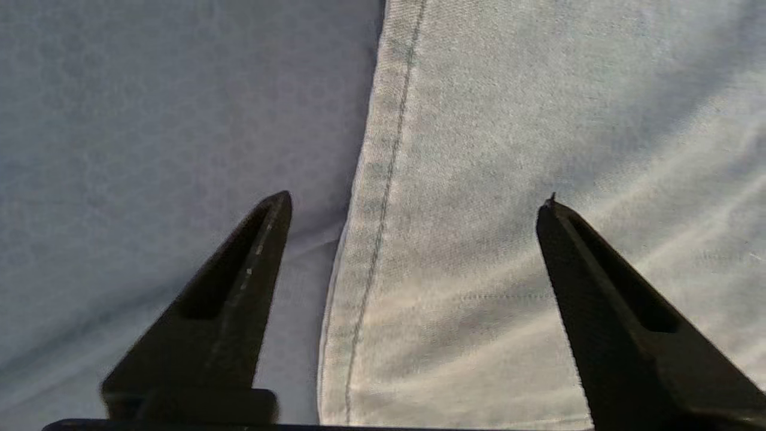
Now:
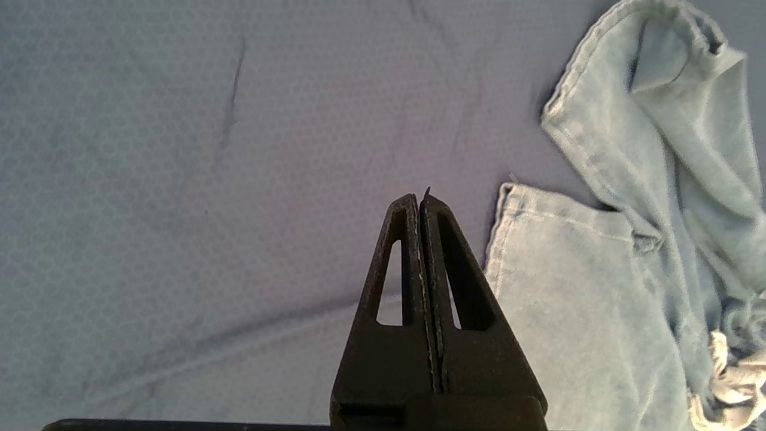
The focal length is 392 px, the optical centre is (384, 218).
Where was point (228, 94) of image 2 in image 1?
out of view
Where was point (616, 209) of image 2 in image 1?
out of view
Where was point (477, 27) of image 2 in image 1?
out of view
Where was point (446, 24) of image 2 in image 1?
out of view
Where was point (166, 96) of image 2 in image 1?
out of view
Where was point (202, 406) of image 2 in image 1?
out of view
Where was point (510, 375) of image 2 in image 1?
on the gripper
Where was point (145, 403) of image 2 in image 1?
out of view
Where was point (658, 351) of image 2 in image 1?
out of view
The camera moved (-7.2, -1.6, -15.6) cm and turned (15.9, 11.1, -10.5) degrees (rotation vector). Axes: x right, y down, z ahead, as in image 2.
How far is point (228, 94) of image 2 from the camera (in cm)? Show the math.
Match in image 1: out of view, so can't triangulate
Estimated depth: about 26.1 cm
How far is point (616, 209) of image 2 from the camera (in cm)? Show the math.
Match in image 1: out of view, so can't triangulate
Estimated depth: about 39.9 cm
